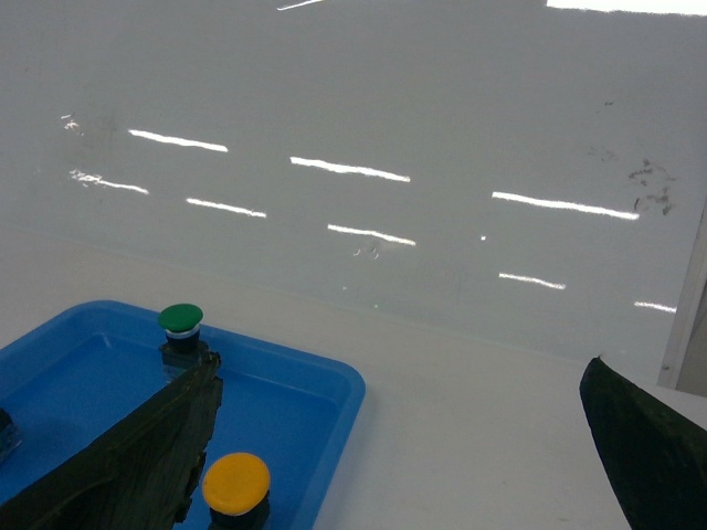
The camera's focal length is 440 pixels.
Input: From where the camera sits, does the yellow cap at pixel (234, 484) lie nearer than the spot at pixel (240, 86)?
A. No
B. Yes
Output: B
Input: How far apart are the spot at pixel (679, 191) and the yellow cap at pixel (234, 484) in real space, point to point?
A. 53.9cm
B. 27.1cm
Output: A
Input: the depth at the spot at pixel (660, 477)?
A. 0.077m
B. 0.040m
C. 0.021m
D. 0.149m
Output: A
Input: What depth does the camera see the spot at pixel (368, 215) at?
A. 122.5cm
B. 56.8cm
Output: B
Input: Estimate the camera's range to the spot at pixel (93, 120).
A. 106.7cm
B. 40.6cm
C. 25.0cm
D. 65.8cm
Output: D
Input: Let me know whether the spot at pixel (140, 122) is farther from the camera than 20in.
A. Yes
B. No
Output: A
